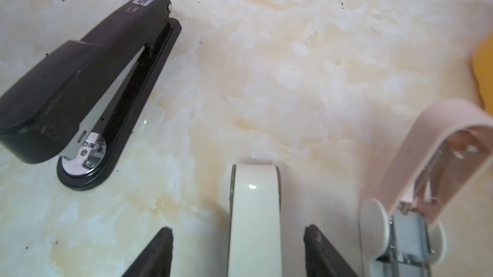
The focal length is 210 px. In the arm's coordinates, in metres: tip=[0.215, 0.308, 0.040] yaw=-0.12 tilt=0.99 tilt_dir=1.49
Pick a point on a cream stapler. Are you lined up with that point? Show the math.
Cream stapler: at (255, 231)
Where the gripper would land if it went straight down: (234, 237)
Error right in the image ≈ 0.009 m
Error up in the image ≈ 0.001 m
Image right, in the arm's axes = (cos(yaw), sin(yaw)) = (cos(-0.12), sin(-0.12)) = (0.993, -0.120)
Image up, in the arm's axes = (-sin(yaw), cos(yaw)) = (0.120, 0.993)
Move = error right × image right + error up × image up = 0.009 × (0.993, -0.120) + 0.001 × (0.120, 0.993) = (0.009, 0.000) m
Target = tip + move = (0.215, 0.308) + (0.009, 0.000) = (0.224, 0.308) m
Distance to move = √(0.009² + 0.000²) = 0.009 m
Lined up (within 0.02 m)? 0.009 < 0.02, so yes
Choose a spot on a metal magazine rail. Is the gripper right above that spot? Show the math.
Metal magazine rail: at (409, 254)
Where the gripper would land if it went straight down: (234, 237)
Error right in the image ≈ 0.083 m
Error up in the image ≈ -0.008 m
Image right, in the arm's axes = (cos(yaw), sin(yaw)) = (cos(-0.12), sin(-0.12)) = (0.993, -0.120)
Image up, in the arm's axes = (-sin(yaw), cos(yaw)) = (0.120, 0.993)
Move = error right × image right + error up × image up = 0.083 × (0.993, -0.120) + (-0.008) × (0.120, 0.993) = (0.081, -0.018) m
Target = tip + move = (0.215, 0.308) + (0.081, -0.018) = (0.296, 0.290) m
Distance to move = √(0.081² + (-0.018)²) = 0.083 m
Lined up (within 0.02 m)? 0.083 ≥ 0.02, so no
